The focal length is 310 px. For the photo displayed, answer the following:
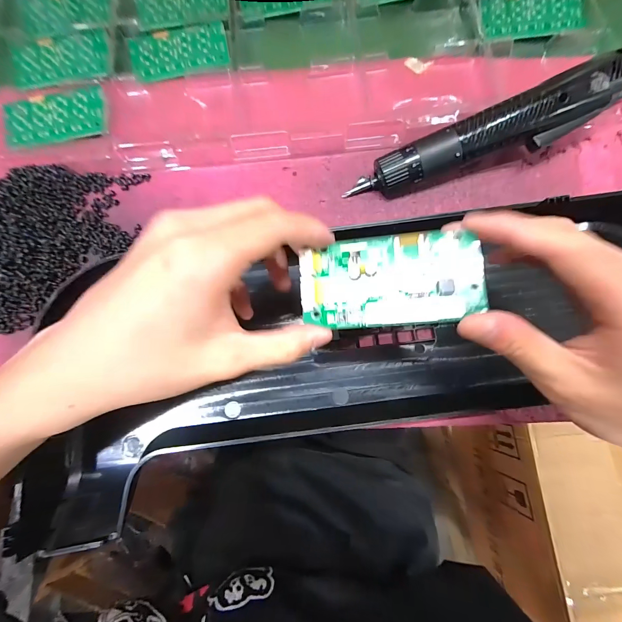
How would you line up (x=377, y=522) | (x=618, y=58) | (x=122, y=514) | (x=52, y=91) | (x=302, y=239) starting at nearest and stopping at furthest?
(x=302, y=239), (x=122, y=514), (x=618, y=58), (x=52, y=91), (x=377, y=522)

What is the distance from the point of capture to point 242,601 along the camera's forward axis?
0.25m

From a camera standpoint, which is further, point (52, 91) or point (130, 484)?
point (52, 91)

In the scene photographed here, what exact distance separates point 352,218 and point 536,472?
0.47 m

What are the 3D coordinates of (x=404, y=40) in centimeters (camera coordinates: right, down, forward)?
(9.3, -26.7, 30.5)

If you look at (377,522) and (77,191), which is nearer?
(77,191)

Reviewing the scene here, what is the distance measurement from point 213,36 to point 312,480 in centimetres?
49.5

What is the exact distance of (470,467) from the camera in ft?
2.07

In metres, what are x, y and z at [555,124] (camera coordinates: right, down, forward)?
(0.188, -0.143, 0.240)

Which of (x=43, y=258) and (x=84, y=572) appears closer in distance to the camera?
(x=43, y=258)

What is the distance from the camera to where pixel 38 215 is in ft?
0.84

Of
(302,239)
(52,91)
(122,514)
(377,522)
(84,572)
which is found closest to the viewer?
(302,239)

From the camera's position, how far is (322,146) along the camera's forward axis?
0.28 meters

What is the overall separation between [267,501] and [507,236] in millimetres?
369

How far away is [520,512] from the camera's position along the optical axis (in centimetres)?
49.2

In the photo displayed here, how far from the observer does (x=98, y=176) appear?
0.893 feet

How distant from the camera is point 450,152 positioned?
0.24m

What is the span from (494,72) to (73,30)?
0.41 m

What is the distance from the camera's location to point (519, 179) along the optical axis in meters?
0.27

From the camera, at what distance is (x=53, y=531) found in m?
0.20

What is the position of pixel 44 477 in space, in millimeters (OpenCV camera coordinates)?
(-176, 110, 203)

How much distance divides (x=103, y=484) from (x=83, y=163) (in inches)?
10.47

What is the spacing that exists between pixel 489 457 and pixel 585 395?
51.5cm
